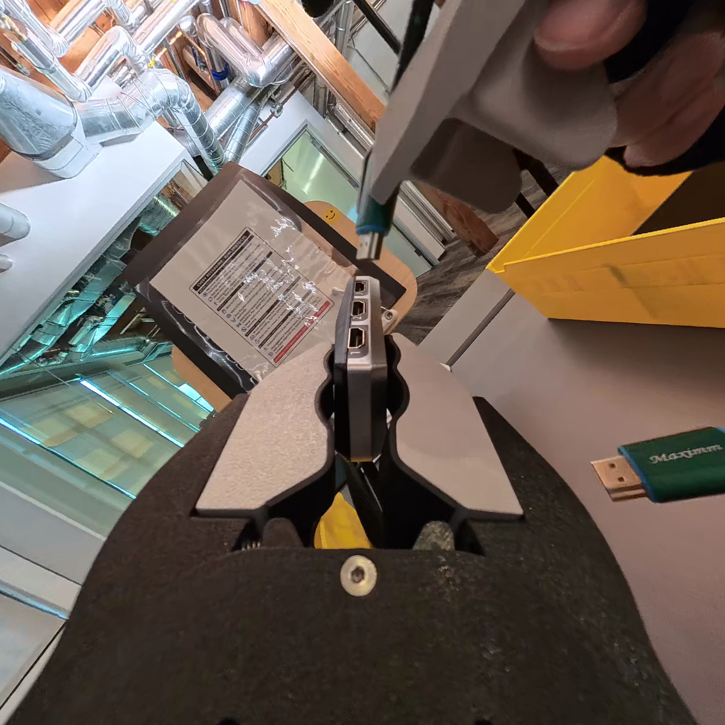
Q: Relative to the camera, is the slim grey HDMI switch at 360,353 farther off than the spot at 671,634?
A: nope
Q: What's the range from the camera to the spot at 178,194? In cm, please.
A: 341.8 centimetres
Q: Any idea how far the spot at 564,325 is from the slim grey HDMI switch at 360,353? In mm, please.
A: 348 millimetres
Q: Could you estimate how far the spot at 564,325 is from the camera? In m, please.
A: 0.353 metres
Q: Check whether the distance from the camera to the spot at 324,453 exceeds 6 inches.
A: nope
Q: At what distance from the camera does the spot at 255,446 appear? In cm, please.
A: 7.6 centimetres
